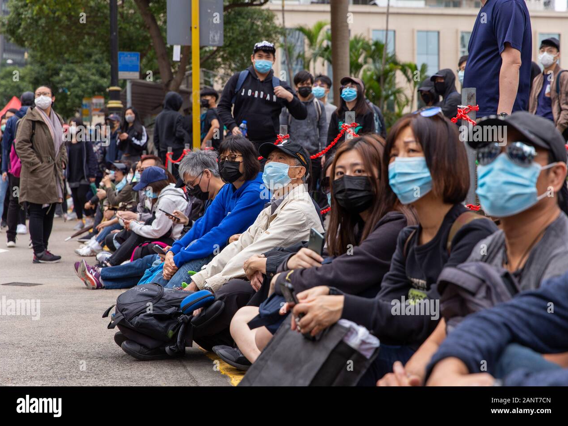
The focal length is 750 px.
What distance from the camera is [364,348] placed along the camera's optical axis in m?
2.92

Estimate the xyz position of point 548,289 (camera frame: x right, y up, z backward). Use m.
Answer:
(0.83, -0.24, -2.34)

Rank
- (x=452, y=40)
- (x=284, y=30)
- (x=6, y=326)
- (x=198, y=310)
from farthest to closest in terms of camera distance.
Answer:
(x=452, y=40)
(x=284, y=30)
(x=6, y=326)
(x=198, y=310)

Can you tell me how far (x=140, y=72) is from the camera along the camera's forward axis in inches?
1362

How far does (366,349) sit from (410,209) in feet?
3.43

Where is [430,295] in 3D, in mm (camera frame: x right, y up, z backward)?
(580, -328, -2963)

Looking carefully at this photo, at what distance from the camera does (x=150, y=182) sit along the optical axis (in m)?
8.86

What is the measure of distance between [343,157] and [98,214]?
9048 mm

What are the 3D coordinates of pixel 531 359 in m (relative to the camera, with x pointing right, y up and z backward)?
(0.74, -0.44, -2.23)

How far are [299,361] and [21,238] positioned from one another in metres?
11.3

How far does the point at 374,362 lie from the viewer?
312 cm

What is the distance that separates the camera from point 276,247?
197 inches

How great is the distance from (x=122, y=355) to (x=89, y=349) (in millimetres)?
307

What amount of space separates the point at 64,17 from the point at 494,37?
23851 mm

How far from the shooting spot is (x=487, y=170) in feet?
8.64

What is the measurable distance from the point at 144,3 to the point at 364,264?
21596mm

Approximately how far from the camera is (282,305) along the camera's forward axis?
13.0ft

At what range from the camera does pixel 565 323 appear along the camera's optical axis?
2.30 metres

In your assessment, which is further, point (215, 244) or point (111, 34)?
point (111, 34)

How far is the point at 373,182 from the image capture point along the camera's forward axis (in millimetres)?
3830

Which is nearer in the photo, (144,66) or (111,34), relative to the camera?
(111,34)

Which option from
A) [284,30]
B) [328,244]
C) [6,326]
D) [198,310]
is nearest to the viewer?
[328,244]
